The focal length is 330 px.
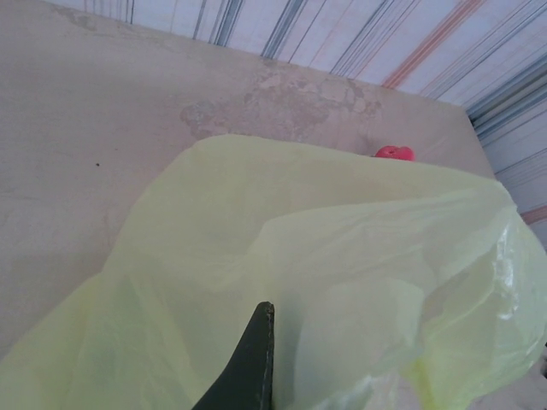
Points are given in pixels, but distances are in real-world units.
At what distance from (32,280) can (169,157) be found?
0.19 m

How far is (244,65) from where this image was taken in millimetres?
517

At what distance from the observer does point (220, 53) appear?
0.51m

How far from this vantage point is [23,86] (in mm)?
359

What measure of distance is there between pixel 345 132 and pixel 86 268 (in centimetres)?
42.4

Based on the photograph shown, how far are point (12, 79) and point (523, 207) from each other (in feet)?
2.98

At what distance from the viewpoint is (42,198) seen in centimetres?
32.2

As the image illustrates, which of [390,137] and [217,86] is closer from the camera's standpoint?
[217,86]

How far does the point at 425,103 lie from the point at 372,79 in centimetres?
14.9

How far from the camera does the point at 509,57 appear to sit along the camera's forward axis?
636 millimetres

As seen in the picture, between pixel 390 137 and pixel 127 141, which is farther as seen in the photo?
pixel 390 137

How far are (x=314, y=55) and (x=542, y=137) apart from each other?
51.6cm

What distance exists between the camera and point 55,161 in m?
0.34

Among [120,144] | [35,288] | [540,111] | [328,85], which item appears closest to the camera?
[35,288]

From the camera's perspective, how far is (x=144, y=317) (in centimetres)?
25.7

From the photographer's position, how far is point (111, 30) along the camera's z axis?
0.44 m

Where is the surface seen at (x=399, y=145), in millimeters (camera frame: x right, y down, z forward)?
(235, -104, 603)

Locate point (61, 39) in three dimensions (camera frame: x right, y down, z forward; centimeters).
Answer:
(-25.4, -19.9, 40.2)

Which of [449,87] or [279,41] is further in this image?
[449,87]

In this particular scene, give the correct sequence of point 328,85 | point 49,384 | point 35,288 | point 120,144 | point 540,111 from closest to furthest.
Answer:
1. point 49,384
2. point 35,288
3. point 120,144
4. point 328,85
5. point 540,111

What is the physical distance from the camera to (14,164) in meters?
0.32

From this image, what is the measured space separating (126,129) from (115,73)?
8.5 centimetres

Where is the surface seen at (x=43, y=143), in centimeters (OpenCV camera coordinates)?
(-23.7, -6.2, 34.4)
